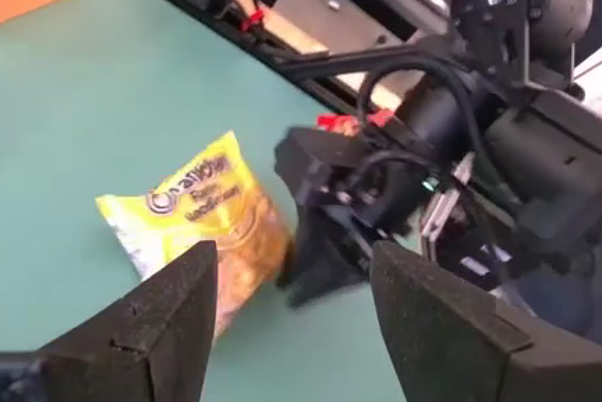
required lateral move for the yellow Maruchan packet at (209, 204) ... left
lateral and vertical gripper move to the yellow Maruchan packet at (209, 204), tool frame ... 4.0 cm to the left, 6.0 cm down
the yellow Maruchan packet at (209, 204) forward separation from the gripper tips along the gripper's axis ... 17.7 cm
